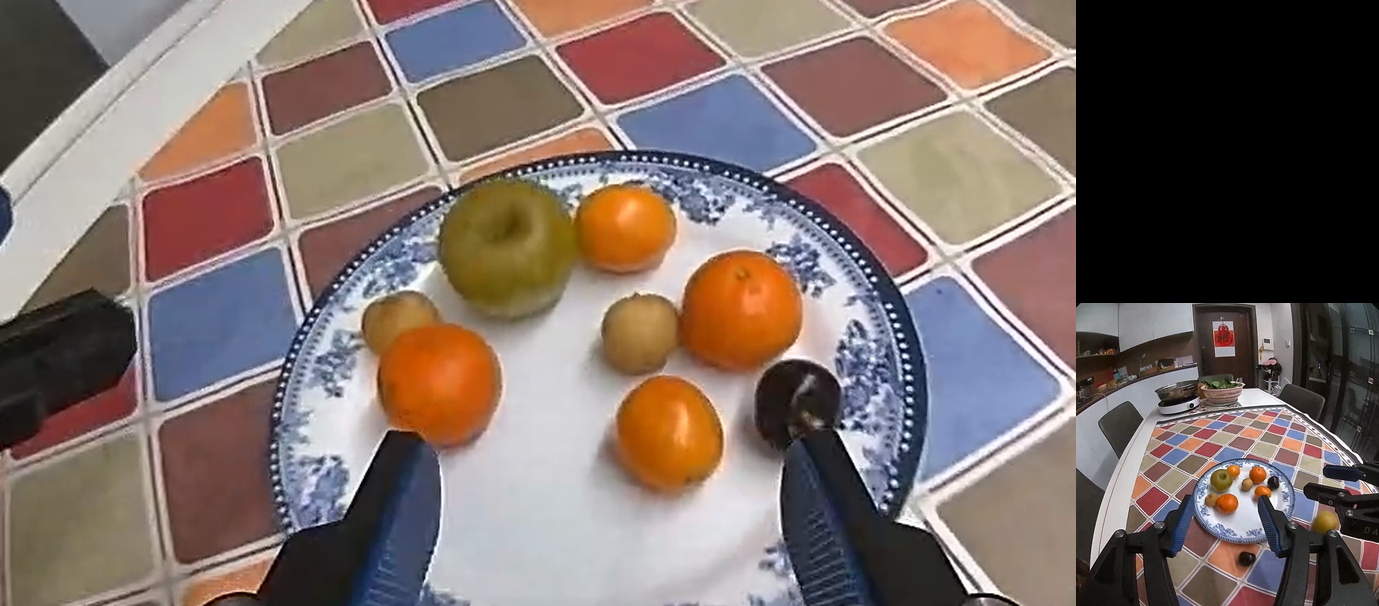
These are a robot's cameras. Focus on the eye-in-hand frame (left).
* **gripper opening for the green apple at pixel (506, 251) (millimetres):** 48
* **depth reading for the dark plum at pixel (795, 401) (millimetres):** 244
